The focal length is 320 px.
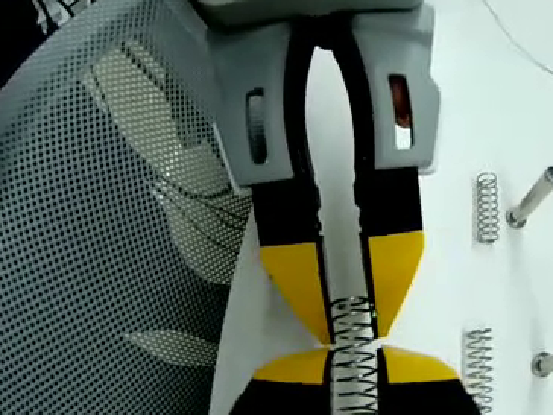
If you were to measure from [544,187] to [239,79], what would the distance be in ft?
0.566

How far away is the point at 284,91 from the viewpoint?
10.4cm

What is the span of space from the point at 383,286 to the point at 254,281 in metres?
0.108

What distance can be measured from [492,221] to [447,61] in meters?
0.194

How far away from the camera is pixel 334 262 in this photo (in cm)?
19.4

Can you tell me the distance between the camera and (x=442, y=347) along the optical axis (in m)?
0.154

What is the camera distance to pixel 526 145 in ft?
0.679

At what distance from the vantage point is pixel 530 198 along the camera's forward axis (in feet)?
0.497

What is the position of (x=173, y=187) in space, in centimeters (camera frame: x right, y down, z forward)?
(-7.1, -1.3, 21.1)

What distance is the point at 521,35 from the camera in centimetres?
29.1

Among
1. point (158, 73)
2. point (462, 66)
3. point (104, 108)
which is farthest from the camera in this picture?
point (462, 66)

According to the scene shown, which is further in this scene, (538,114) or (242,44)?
(538,114)

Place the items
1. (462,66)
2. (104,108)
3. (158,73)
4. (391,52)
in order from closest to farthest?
1. (391,52)
2. (104,108)
3. (158,73)
4. (462,66)

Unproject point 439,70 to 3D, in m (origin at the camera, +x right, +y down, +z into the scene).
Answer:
(0.157, -0.139, 0.269)

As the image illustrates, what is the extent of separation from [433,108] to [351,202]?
12.1cm

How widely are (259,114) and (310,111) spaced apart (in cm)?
16.6

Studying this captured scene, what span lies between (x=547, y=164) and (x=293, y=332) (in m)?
0.240

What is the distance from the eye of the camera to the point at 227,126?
10.9cm

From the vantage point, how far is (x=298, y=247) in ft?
0.361

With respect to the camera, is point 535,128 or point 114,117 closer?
point 114,117

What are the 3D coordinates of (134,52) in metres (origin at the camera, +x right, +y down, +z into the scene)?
(-0.096, -0.094, 0.173)

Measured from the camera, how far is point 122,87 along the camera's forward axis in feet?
0.567
